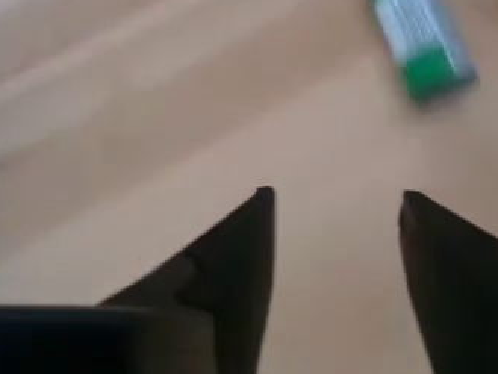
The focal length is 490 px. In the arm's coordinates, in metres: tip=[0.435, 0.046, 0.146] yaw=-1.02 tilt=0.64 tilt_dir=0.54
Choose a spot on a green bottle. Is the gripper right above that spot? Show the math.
Green bottle: at (413, 6)
Spot straight below the gripper: (310, 246)
Error right in the image ≈ 0.055 m
Error up in the image ≈ 0.122 m
Image right, in the arm's axes = (cos(yaw), sin(yaw)) = (cos(-1.02), sin(-1.02)) = (0.523, -0.852)
Image up, in the arm's axes = (-sin(yaw), cos(yaw)) = (0.852, 0.523)
Move = error right · image right + error up · image up = 0.055 · (0.523, -0.852) + 0.122 · (0.852, 0.523) = (0.133, 0.017) m
New position = tip + move = (0.435, 0.046) + (0.133, 0.017) = (0.568, 0.063) m
Distance to move = √(0.133² + 0.017²) = 0.134 m
Lined up (within 0.02 m)? 0.134 ≥ 0.02, so no
